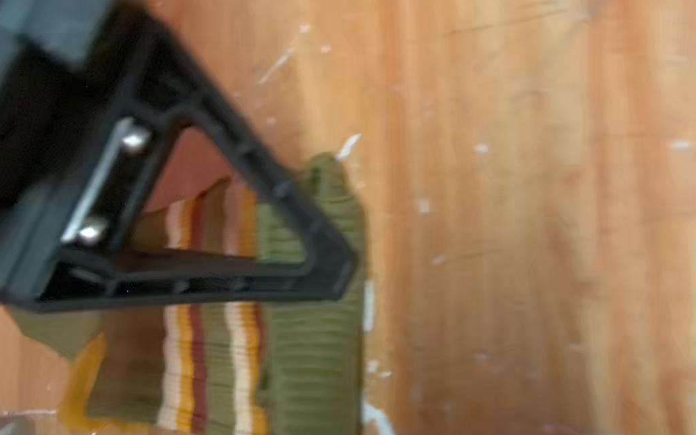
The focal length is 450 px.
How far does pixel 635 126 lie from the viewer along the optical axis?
10.1cm

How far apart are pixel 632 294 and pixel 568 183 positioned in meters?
0.027

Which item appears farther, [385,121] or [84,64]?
[385,121]

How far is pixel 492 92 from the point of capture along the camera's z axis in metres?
0.123

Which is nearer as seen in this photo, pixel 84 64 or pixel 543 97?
pixel 84 64

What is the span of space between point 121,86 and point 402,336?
94 millimetres

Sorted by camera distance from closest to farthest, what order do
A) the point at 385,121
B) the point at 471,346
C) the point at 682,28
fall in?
the point at 682,28 < the point at 471,346 < the point at 385,121

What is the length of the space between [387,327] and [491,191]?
4.9 centimetres

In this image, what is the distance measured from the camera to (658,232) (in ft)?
0.317

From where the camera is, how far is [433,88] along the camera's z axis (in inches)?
5.29

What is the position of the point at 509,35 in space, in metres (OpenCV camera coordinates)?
(0.043, -0.045, 0.121)

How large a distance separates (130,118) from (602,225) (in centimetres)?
10.8

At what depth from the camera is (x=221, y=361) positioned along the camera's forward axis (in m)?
0.176

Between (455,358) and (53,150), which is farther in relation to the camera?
(455,358)

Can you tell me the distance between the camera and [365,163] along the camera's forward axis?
14.8 cm

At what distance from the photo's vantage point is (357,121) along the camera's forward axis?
151 millimetres

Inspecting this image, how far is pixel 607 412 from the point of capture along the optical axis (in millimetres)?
100

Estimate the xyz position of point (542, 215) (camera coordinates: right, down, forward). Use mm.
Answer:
(48, 0, 112)

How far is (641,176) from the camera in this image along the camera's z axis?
0.100m

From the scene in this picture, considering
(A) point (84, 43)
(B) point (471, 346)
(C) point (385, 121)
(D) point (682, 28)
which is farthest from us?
(C) point (385, 121)

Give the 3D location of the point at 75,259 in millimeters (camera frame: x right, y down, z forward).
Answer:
(-59, 9, 99)

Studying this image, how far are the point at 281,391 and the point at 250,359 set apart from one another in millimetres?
49

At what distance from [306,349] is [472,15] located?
0.324 feet
